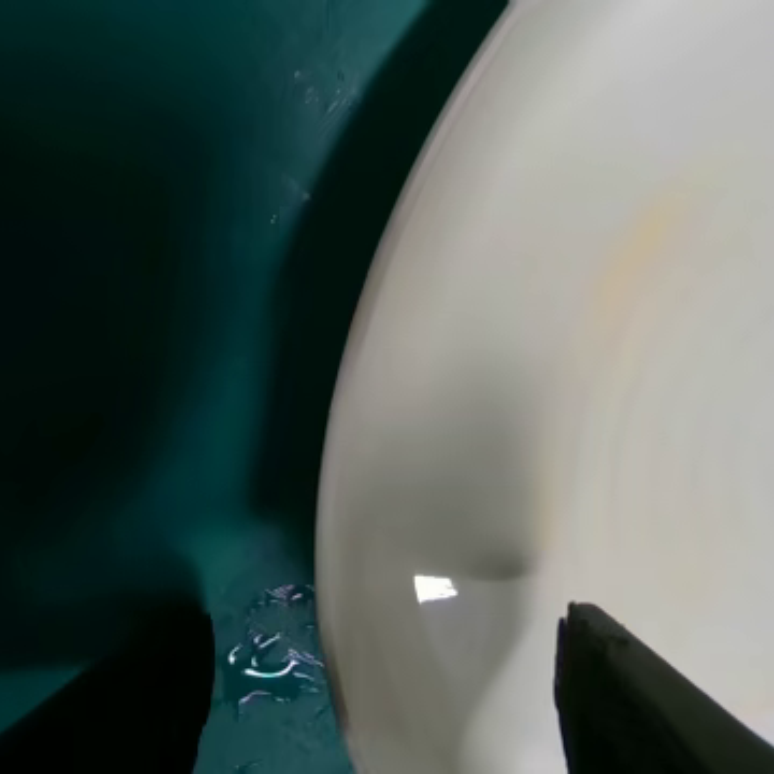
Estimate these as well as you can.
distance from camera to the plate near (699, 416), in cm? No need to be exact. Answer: Estimated at 11cm.
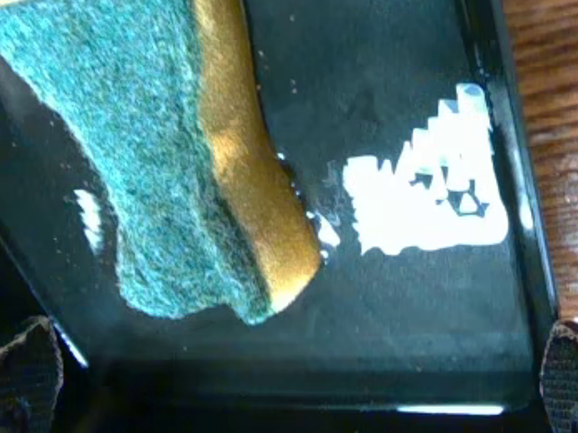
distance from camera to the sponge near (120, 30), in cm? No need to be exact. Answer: Estimated at 11cm.
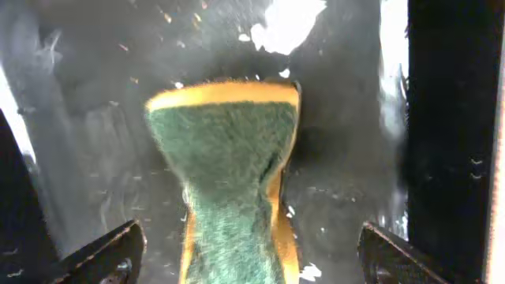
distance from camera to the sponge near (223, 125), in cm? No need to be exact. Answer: Estimated at 9cm.
